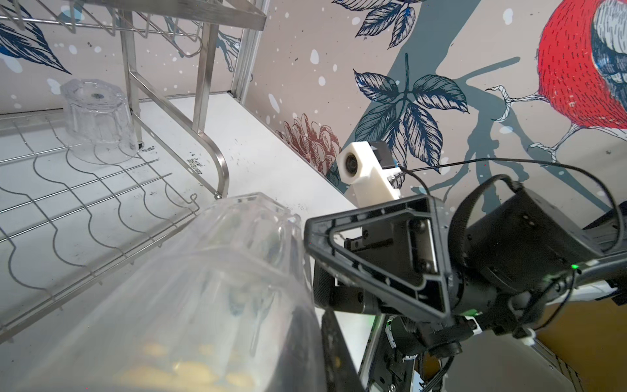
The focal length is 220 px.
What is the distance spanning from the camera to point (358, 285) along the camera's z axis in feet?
0.372

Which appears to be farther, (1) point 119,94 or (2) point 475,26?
(2) point 475,26

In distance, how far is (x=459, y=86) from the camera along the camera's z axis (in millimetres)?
483

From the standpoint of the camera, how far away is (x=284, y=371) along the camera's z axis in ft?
0.206

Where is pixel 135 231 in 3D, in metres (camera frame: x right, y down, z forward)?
(-0.280, 0.059, 0.349)

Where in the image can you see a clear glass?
[237, 271]

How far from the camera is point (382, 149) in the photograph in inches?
8.44

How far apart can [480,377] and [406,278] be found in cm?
56.0

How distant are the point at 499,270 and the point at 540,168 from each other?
470mm

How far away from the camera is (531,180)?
487 mm

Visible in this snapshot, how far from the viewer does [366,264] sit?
113 millimetres

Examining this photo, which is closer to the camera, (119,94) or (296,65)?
(119,94)

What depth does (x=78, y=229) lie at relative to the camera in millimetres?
317

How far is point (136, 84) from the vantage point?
0.352m

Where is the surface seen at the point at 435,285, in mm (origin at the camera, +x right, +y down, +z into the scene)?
(65, 47, 116)

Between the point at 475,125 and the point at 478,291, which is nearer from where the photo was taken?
the point at 478,291

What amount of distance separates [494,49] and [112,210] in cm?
74.2
